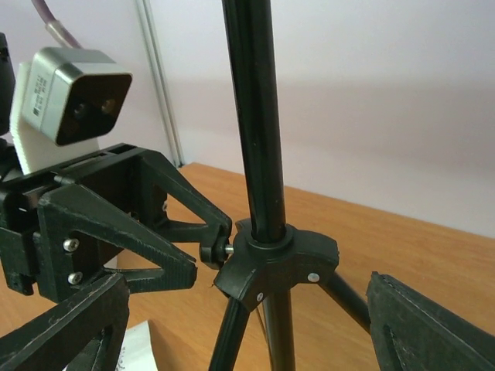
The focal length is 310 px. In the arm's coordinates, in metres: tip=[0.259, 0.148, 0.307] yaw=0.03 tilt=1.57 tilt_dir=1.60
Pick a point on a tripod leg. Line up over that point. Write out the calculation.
Tripod leg: at (236, 316)
Spot straight below the gripper: below the picture
Error right in the picture ≈ -0.012 m
Error up in the picture ≈ 0.040 m
Picture right, in the arm's axes = (cos(yaw), sin(yaw)) = (cos(0.03), sin(0.03)) = (1.000, 0.030)
Picture up, in the arm's axes = (-sin(yaw), cos(yaw)) = (-0.030, 1.000)
Move = error right × picture right + error up × picture up = -0.012 × (1.000, 0.030) + 0.040 × (-0.030, 1.000) = (-0.013, 0.040) m
New position = tip + move = (0.259, 0.148) + (-0.013, 0.040) = (0.246, 0.188) m
Length of the move = √((-0.013)² + 0.040²) = 0.042 m
Lined up before moving (within 0.02 m)? 0.042 ≥ 0.02, so no
